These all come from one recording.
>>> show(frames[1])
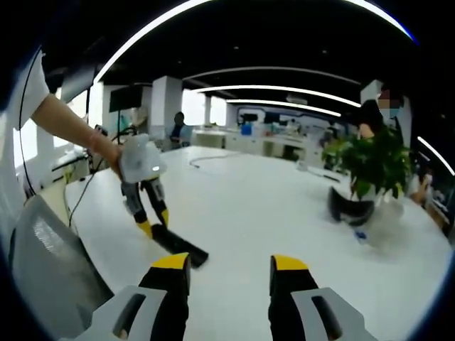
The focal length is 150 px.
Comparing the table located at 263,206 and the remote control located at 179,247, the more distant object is the table.
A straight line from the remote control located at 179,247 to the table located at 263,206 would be 27.4 centimeters long.
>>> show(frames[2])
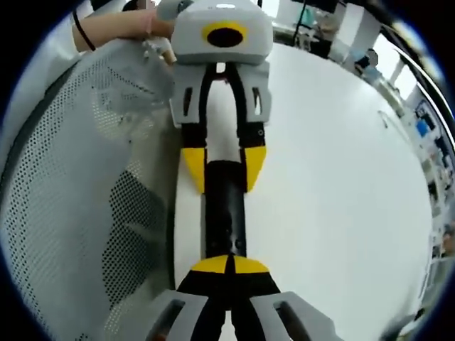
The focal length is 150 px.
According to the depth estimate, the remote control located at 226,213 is 14.4 centimeters from the camera.
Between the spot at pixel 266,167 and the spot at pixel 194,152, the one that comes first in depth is the spot at pixel 194,152.
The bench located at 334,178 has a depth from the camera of 17.8 centimeters.
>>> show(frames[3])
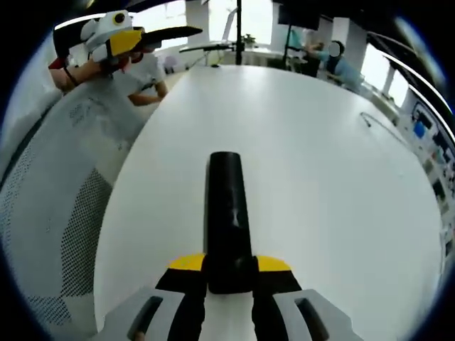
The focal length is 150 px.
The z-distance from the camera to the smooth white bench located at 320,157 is 20.2 centimeters.
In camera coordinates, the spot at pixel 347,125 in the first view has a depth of 344.8 centimeters.
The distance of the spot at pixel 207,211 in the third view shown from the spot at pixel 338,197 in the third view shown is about 16.8 centimeters.
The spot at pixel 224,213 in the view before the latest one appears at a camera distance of 14.3 centimeters.
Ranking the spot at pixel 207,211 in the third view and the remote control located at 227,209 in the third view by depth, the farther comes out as the spot at pixel 207,211 in the third view.
